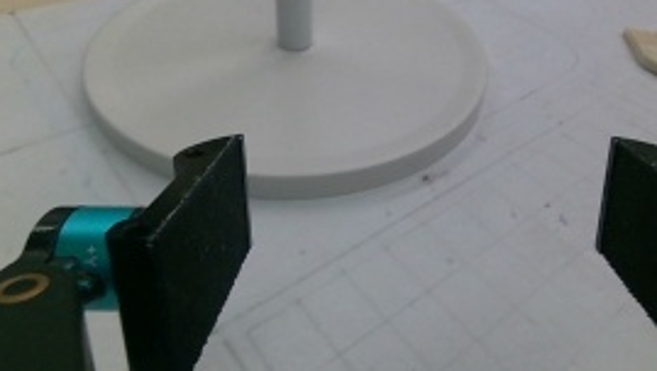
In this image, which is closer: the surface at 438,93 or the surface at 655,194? the surface at 655,194
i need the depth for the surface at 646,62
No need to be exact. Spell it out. three hundred eight millimetres
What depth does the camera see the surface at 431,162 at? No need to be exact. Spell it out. two hundred thirty-seven millimetres
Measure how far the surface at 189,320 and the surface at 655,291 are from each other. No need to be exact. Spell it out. seventy-four millimetres
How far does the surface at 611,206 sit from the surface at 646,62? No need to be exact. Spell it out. two hundred sixty-five millimetres
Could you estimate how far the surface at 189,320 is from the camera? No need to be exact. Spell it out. eighty millimetres
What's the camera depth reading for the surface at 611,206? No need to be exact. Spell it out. ninety-nine millimetres
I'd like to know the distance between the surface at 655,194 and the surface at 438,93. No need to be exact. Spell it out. one hundred eighty-two millimetres
